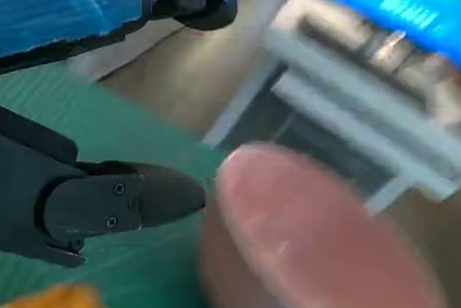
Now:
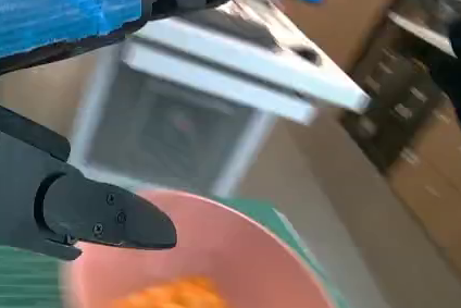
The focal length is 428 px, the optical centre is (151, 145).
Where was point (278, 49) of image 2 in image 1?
[433, 114]
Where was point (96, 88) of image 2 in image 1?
[236, 109]
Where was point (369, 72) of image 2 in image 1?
out of view
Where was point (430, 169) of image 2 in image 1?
out of view
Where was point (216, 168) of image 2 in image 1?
hidden
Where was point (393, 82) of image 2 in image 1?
out of view
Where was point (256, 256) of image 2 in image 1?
[371, 244]
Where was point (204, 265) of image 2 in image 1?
[319, 239]
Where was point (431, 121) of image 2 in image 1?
out of view
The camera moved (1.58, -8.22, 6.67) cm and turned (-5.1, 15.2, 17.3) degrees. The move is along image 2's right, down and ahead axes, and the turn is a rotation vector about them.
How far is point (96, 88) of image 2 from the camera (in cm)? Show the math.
Match in image 1: (236, 109)
Lens distortion: small
Corrected for the turn = (236, 109) rotated by (5.1, -15.2, -17.3) degrees = (103, 65)
Disparity in y = 65 − 88 = -23 px
Pixels from centre = 65 − 145 = -80 px
Depth = (focal length × move down − pixels from centre × move ahead) ÷ disparity = (428 × (-8.22) − (-80) × 6.67) ÷ (-23) = (-3518.16 − (-533.6)) ÷ (-23) = -2984.56 ÷ (-23) = 129.8 cm
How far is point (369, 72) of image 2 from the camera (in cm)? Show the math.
Match in image 1: out of view, so can't triangulate
Depth by eye ≈ 319.1 cm
